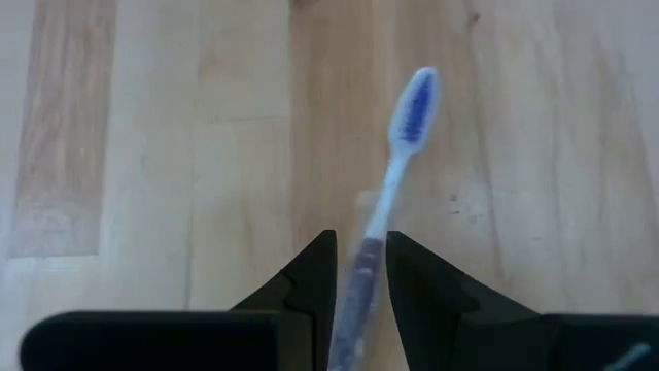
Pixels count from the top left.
For this image, is the toothbrush seen at <396, 164> less than 100 mm away from the camera? Yes or no?
No
For this image, is point <177, 291> less than 300 mm away from the camera? Yes or no?
Yes
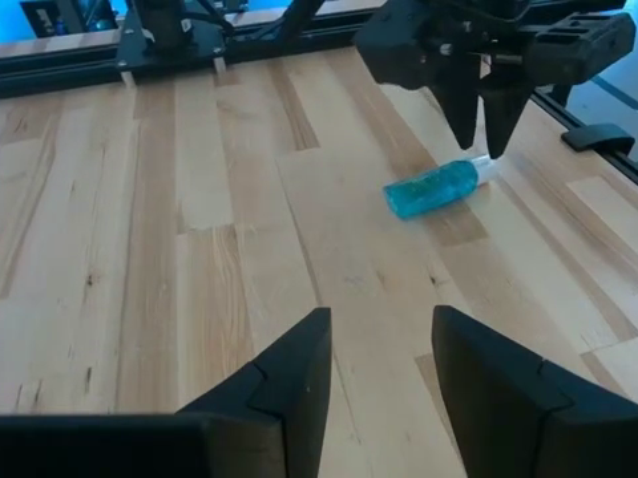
For this image, is point <71, 375> less than 170 mm away from the camera? Yes or no?
No
For this image, is point <118, 251> less than 600 mm away from the camera? Yes or no?
Yes
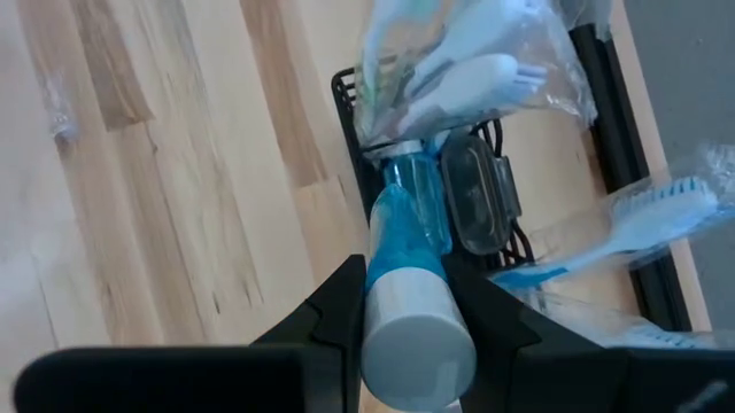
For this image, is the slick blue tube seen at <404, 248> less than 200 mm away from the camera? Yes or no?
Yes
For this image, is point <281, 249> less than 500 mm away from the camera? Yes or no?
Yes
